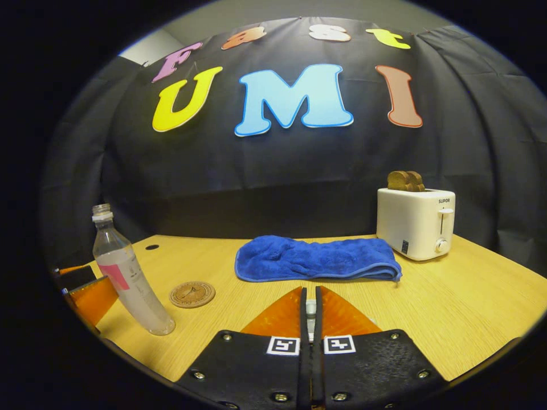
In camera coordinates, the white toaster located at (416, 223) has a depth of 27.2 cm.
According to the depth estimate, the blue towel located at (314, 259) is 33.4 cm from the camera.
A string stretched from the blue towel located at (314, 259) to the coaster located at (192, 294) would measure 24.4 cm.
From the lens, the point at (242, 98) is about 55.1 cm away.
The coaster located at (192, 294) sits 26.1 cm from the camera.
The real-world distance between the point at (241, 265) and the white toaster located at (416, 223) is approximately 36.7 cm.
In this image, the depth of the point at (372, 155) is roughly 50.4 cm.
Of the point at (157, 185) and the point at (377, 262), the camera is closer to the point at (377, 262).
